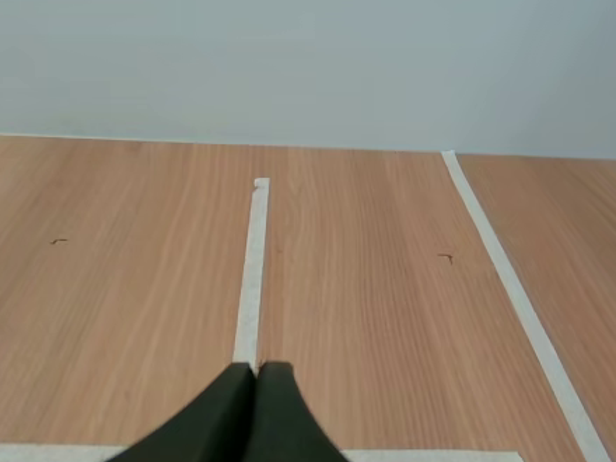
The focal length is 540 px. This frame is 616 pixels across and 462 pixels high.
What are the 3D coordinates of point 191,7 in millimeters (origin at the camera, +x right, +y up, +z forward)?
(-88, 169, 415)

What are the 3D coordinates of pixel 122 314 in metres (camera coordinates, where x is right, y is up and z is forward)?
(-0.104, -0.047, 0.306)

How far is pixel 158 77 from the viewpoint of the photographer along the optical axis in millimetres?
447

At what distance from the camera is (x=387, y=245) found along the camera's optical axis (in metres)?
0.372

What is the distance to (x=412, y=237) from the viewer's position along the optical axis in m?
0.381

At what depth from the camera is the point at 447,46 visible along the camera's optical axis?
1.429 ft

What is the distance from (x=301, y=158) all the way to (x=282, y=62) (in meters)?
0.081

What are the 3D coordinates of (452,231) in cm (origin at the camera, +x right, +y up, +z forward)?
(10.5, -0.1, 39.0)

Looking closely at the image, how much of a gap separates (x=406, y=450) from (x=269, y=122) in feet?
1.015

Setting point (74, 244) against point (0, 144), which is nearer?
point (74, 244)

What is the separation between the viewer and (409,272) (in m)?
0.350

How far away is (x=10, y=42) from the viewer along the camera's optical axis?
0.428m

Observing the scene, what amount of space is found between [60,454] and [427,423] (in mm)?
166

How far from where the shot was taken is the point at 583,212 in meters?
0.421

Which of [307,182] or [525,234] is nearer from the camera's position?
[525,234]

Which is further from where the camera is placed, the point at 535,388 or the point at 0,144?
the point at 0,144

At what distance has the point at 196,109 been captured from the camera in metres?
0.465

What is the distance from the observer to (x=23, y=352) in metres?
0.281

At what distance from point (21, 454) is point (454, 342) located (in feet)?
0.717

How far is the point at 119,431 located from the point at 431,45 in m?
0.357

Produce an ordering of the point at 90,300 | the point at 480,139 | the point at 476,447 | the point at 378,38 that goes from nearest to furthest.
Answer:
the point at 476,447
the point at 90,300
the point at 378,38
the point at 480,139

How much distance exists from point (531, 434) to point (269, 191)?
0.825ft

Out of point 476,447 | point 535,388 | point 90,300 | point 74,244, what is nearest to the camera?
point 476,447
